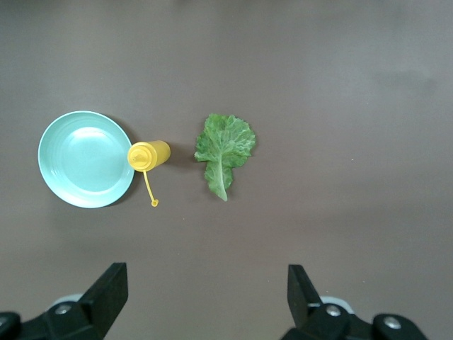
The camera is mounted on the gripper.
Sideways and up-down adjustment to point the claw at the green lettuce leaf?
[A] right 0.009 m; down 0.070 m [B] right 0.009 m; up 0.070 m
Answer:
B
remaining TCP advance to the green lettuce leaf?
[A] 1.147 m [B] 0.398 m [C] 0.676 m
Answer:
B
